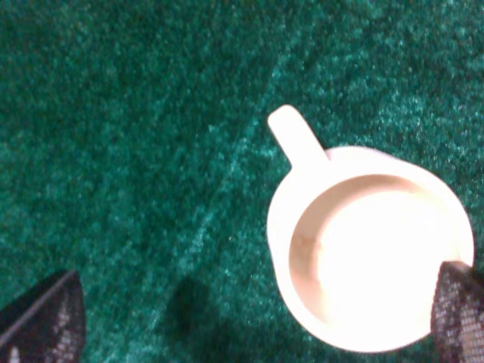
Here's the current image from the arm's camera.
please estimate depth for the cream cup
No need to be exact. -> About 159 mm from the camera.
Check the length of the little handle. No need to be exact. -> Looks like 20 mm.
